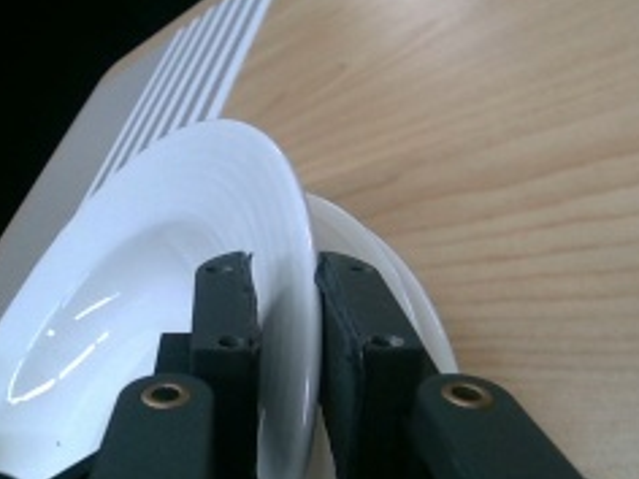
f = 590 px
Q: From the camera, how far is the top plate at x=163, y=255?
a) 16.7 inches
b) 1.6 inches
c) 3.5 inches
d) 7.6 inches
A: d) 7.6 inches
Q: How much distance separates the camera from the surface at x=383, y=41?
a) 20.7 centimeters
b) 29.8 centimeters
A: b) 29.8 centimeters
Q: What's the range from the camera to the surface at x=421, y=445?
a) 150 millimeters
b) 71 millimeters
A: b) 71 millimeters
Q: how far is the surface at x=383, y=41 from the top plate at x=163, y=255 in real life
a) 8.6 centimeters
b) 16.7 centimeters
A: b) 16.7 centimeters
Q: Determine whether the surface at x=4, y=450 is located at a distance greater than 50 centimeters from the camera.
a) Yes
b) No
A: b) No
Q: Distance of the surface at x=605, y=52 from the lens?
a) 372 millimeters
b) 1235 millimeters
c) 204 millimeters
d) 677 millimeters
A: c) 204 millimeters
